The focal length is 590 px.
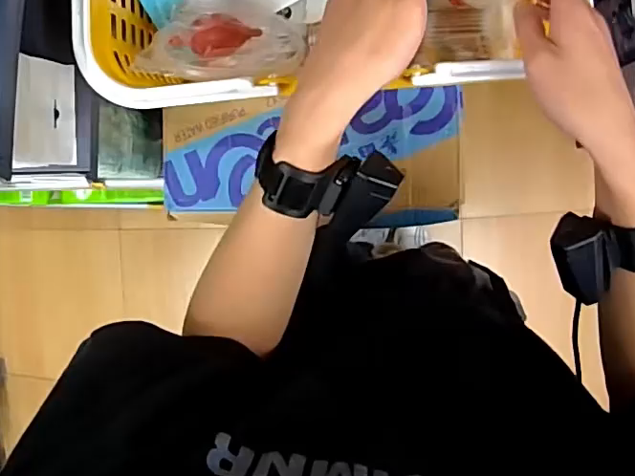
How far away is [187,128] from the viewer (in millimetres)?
774

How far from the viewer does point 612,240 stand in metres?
0.379

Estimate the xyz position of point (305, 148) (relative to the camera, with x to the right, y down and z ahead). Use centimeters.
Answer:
(-0.7, -5.6, 36.9)

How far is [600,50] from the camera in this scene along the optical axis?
0.341 metres

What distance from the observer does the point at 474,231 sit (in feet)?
5.392

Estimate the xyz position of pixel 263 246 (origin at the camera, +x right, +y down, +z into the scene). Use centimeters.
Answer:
(-3.7, 0.6, 40.4)

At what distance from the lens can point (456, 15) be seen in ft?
1.685

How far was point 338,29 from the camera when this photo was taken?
35.7cm

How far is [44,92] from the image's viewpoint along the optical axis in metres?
0.523

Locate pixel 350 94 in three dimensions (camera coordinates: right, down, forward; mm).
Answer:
(21, -88, 356)

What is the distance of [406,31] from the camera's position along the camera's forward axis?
34.8 cm

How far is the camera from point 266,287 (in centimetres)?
41.9
